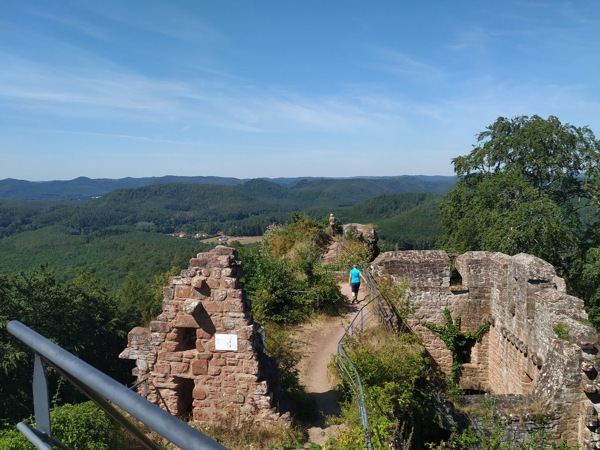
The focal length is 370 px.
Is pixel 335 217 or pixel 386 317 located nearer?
pixel 386 317

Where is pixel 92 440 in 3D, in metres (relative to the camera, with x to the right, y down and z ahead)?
(-2.84, 2.96, 5.12)

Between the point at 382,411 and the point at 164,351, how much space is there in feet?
12.4

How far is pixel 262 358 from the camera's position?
21.8ft

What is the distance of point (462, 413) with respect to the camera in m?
8.29

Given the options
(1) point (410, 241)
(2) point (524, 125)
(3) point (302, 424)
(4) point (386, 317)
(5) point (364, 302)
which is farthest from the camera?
(1) point (410, 241)

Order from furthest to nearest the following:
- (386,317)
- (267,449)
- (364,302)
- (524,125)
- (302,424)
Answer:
(524,125)
(364,302)
(386,317)
(302,424)
(267,449)

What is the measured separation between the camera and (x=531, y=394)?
7.88 metres

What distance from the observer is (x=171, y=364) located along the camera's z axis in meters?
6.34

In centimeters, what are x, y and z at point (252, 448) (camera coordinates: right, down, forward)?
(-73, 342, 571)

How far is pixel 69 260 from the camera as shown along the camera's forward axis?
78.9 metres

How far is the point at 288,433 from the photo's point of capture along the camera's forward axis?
6.05 m

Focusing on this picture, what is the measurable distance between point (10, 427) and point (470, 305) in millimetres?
11085

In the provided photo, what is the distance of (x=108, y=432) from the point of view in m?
5.45

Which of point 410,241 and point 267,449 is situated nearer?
point 267,449

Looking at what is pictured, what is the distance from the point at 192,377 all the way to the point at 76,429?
180 cm

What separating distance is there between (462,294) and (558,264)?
9.91 metres

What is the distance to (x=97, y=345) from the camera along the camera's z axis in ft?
78.6

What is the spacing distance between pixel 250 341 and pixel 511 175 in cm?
1686

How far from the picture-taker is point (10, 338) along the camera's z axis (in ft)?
59.3

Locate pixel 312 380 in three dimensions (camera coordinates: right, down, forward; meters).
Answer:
(0.30, 3.57, 8.59)

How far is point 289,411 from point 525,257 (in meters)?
7.05

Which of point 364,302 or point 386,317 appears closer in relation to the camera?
point 386,317
